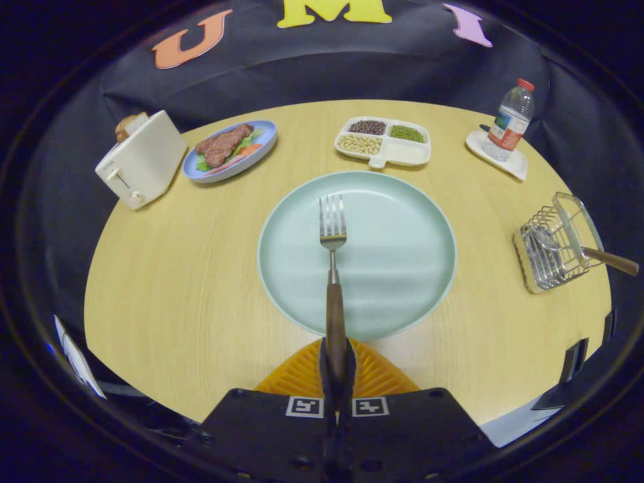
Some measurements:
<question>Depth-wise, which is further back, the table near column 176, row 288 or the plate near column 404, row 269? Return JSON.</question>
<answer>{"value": "table"}</answer>
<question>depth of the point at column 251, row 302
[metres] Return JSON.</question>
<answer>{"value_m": 0.224}</answer>
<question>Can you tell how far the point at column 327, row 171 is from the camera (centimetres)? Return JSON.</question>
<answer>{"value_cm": 31.8}</answer>
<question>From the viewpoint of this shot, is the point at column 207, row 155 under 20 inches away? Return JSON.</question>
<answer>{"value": true}</answer>
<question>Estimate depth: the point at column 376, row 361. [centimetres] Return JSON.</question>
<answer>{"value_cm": 10.1}</answer>
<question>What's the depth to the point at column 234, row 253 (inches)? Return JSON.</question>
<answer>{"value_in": 10.3}</answer>
